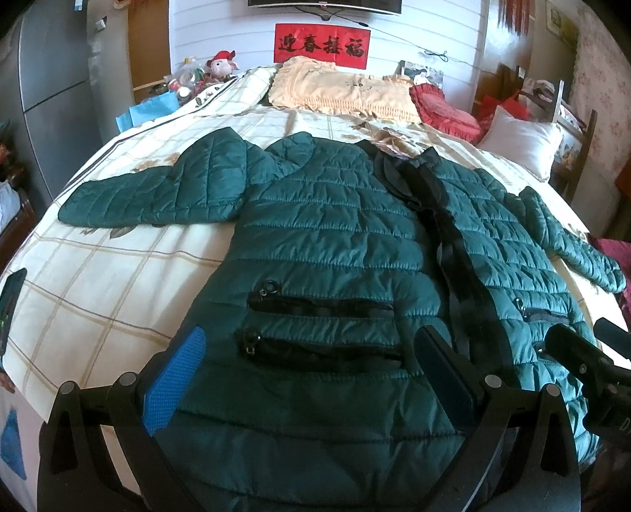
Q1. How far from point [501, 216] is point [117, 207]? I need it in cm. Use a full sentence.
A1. A straight line from point [117, 207] to point [501, 216] would be 59.6 centimetres long.

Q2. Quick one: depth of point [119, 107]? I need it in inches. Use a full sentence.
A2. In this image, the depth of point [119, 107] is roughly 44.7 inches.

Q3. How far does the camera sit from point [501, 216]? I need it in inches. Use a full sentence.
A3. Point [501, 216] sits 12.6 inches from the camera.

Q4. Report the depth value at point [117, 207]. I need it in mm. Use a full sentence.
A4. The range from the camera to point [117, 207] is 286 millimetres.

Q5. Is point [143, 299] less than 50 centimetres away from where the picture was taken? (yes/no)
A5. Yes

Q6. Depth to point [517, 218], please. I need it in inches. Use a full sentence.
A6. The range from the camera to point [517, 218] is 12.4 inches.

